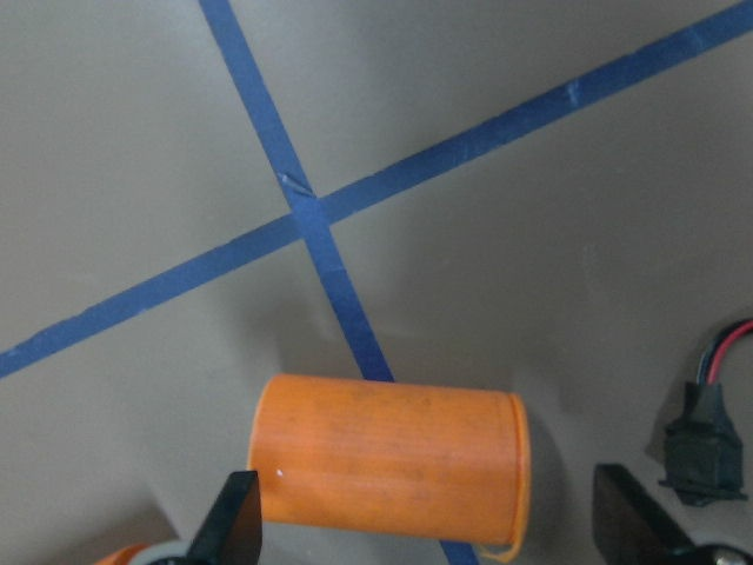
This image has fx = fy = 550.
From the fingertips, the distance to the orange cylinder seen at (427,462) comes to 0.8 cm.
